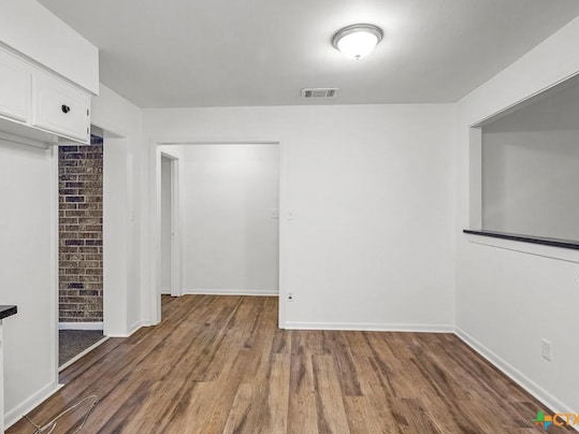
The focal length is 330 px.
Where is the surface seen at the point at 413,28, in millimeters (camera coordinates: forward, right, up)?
(2105, 785, 1203)

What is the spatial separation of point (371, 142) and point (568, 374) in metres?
2.56

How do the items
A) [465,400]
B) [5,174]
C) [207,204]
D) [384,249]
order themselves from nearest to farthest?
[5,174] < [465,400] < [384,249] < [207,204]

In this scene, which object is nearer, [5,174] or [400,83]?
[5,174]

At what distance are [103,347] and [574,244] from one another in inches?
154

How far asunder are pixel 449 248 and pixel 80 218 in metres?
4.21

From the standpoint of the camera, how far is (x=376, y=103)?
3.66m

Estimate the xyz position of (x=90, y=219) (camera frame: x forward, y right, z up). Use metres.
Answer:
(3.73, -2.30, -0.03)

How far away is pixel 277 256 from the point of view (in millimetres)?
5171

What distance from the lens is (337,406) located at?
7.33 feet

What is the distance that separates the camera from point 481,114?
3.12m

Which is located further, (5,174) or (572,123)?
(572,123)

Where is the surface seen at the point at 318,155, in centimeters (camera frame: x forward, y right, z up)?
(373, 32, 70)

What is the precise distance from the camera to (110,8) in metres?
1.85

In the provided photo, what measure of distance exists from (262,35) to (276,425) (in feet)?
8.20

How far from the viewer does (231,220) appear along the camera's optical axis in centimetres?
517

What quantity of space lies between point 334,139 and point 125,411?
3.11m

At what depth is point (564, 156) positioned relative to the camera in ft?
10.4

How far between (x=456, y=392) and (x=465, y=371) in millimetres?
426

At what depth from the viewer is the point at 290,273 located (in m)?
3.75

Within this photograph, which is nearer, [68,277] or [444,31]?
[444,31]

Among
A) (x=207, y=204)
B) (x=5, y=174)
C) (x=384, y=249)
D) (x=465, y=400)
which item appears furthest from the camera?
(x=207, y=204)

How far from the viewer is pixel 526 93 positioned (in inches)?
97.7
